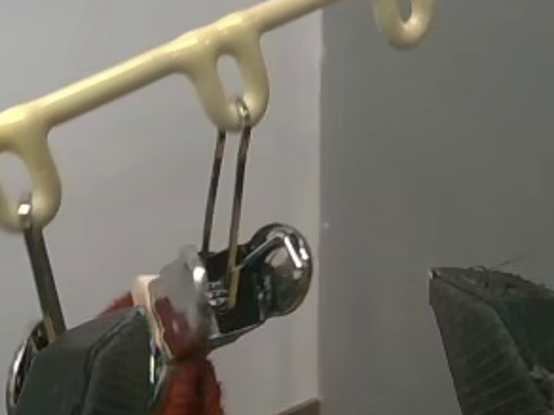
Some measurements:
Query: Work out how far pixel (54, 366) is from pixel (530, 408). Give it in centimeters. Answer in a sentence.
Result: A straight line from pixel (54, 366) to pixel (530, 408) would be 5.0 centimeters long.
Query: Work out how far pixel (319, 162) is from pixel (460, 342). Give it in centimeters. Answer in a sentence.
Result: A straight line from pixel (319, 162) to pixel (460, 342) would be 92.7 centimeters long.
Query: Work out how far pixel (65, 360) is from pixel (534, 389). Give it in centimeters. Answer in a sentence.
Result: A straight line from pixel (65, 360) to pixel (534, 389) would be 4.9 centimeters long.
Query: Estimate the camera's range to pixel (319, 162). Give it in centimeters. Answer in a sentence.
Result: Pixel (319, 162) appears at a camera distance of 102.0 centimeters.
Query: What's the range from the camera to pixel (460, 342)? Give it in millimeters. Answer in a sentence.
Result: The estimated depth of pixel (460, 342) from the camera is 98 millimeters.
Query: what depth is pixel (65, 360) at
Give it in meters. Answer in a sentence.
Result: From where the picture was taken, pixel (65, 360) is about 0.082 meters away.
